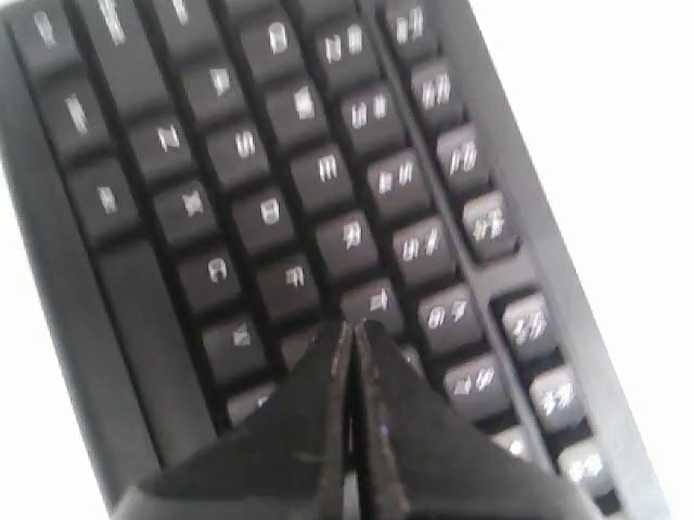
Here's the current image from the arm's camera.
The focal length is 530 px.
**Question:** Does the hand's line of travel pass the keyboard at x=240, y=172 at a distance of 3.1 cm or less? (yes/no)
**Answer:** No.

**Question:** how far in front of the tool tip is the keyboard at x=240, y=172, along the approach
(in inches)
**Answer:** Around 1.8 in.

